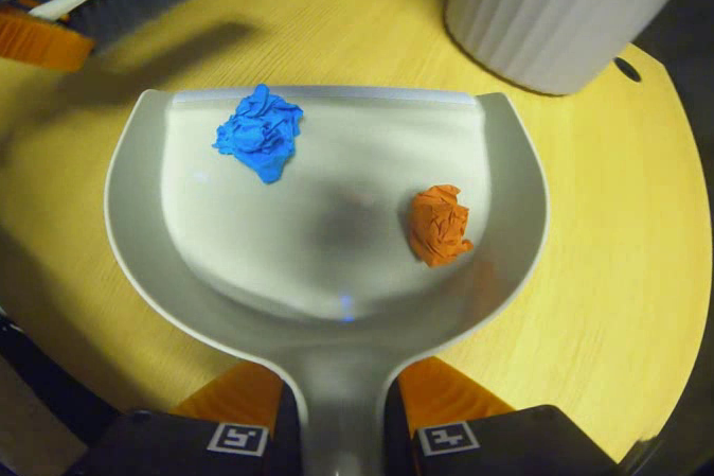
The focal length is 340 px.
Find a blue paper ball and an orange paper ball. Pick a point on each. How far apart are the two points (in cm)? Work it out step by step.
Blue paper ball: at (259, 130), depth ≈ 16.0 cm
Orange paper ball: at (439, 224), depth ≈ 15.1 cm
Difference in the image plane ≈ 9.9 cm
Depth difference = 16.0 - 15.1 = 0.9 cm
Distance = sqrt(difference in the image plane^2 + depth difference^2) = sqrt(9.9^2 + 0.9^2) = 9.9 cm
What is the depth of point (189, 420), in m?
0.07
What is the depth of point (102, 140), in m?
0.23
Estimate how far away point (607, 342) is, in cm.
16.3
